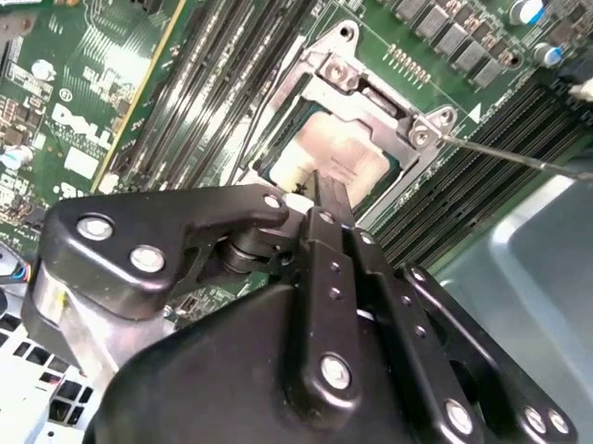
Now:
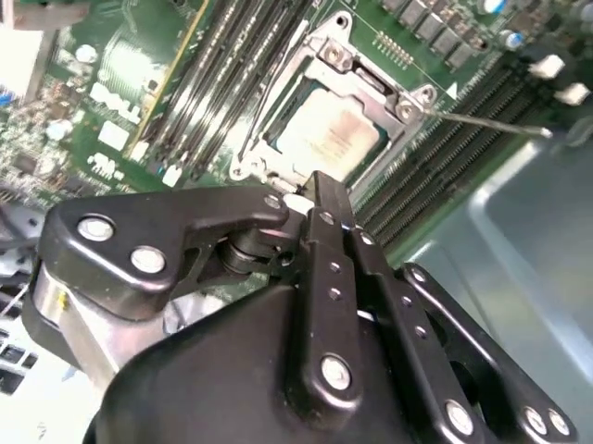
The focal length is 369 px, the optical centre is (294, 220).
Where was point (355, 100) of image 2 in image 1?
[361, 125]
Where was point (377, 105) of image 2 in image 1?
[387, 131]
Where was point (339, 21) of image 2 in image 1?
[343, 33]
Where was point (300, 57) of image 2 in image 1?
[297, 75]
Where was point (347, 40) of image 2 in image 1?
[353, 54]
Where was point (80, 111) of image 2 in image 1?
[40, 136]
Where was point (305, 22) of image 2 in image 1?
[302, 35]
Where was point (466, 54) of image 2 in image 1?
[494, 71]
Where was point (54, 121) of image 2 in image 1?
[10, 147]
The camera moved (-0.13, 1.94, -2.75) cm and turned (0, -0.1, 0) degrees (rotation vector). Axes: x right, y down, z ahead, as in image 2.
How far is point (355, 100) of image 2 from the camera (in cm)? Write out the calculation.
In image 1: (361, 125)
Lens distortion: small
With the camera's turn undone = (361, 125) rotated by (0, 0.1, 0) degrees = (362, 125)
Shift in y = 125 - 100 = 25 px
Pixels from centre = 125 - 220 = -95 px
Depth = (focal length * move down - pixels from centre * move ahead) / shift = (369 * 1.94 - (-95) * (-2.75)) / 25 = (715.86 - 261.25) / 25 = 454.61 / 25 = 18.2 cm
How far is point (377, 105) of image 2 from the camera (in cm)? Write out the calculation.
In image 1: (387, 131)
Lens distortion: small
With the camera's turn undone = (387, 131) rotated by (0, 0.1, 0) degrees = (388, 131)
Shift in y = 131 - 105 = 26 px
Pixels from centre = 131 - 220 = -89 px
Depth = (focal length * move down - pixels from centre * move ahead) / shift = (369 * 1.94 - (-89) * (-2.75)) / 26 = (715.86 - 244.75) / 26 = 471.11 / 26 = 18.1 cm
